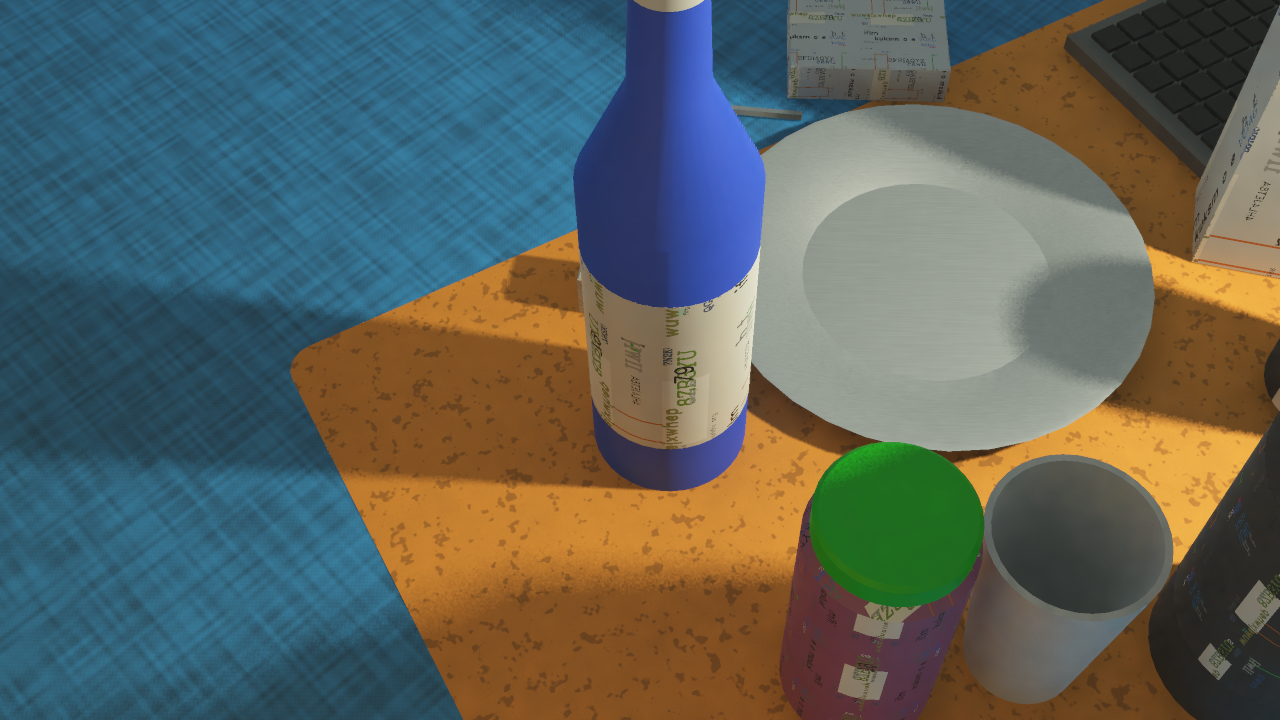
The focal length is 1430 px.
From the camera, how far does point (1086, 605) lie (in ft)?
2.049

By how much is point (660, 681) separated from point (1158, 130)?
43.3 cm

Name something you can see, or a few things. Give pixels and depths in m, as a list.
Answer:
- cup [1067, 562]: 0.622 m
- box [867, 50]: 0.829 m

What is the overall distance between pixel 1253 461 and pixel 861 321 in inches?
9.67

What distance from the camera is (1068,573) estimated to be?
62.6 centimetres

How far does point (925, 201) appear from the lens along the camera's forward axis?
79.3 cm

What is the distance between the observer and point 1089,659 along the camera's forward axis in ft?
1.922

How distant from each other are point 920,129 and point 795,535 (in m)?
0.264

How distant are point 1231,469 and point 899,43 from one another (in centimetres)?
30.5

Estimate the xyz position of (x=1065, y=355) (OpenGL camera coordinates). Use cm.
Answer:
(21.6, 0.2, -72.5)

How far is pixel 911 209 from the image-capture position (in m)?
0.790

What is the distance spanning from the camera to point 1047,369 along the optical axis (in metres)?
0.721

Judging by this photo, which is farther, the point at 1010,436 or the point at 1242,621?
the point at 1010,436

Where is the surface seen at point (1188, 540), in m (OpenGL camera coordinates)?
(0.259, -0.085, -0.677)

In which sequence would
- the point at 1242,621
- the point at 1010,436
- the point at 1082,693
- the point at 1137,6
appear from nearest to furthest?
the point at 1242,621 < the point at 1082,693 < the point at 1010,436 < the point at 1137,6

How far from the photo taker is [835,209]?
0.791 m

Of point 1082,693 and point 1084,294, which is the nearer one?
point 1082,693

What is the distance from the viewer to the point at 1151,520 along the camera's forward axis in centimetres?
56.2
